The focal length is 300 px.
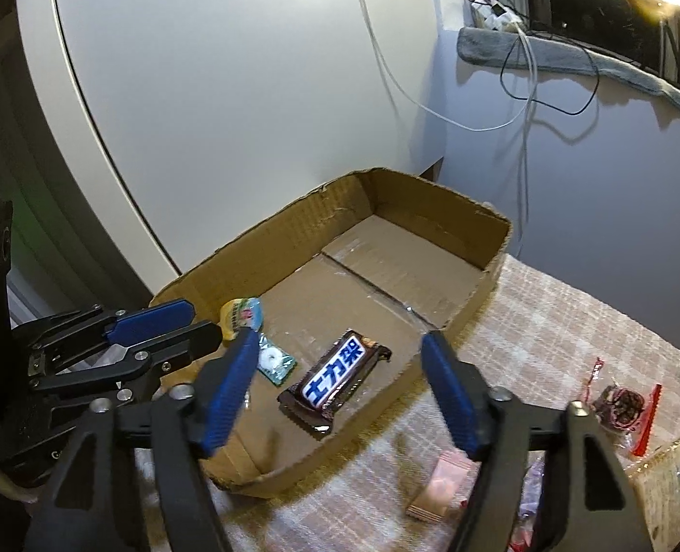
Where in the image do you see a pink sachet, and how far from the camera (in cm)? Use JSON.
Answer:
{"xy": [439, 488], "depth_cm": 14.1}

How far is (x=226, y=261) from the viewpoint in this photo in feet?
0.79

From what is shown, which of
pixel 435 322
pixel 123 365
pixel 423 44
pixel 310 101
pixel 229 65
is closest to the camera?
pixel 123 365

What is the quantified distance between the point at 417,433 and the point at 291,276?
0.599 ft

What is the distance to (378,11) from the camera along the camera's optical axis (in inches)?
12.70

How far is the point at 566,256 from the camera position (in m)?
0.55

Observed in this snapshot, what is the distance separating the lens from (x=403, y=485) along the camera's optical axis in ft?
0.49

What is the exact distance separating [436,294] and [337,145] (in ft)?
0.93

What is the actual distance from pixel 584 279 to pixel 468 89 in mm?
522

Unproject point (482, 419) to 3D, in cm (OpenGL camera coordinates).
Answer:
(3.9, -4.0, -6.8)

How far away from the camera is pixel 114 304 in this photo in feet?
1.22

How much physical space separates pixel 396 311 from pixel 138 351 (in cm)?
18.6

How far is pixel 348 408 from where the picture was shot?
188 millimetres

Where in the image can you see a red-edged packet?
(622, 408)

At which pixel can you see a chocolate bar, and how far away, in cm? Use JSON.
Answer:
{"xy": [336, 382], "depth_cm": 18.0}

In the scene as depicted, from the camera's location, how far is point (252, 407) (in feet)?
0.64

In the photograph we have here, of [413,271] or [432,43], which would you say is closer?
[413,271]

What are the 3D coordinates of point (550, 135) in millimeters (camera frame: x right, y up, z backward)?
(422, 272, -431)

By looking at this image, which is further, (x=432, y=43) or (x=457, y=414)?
(x=432, y=43)

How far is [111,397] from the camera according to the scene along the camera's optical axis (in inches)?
3.31
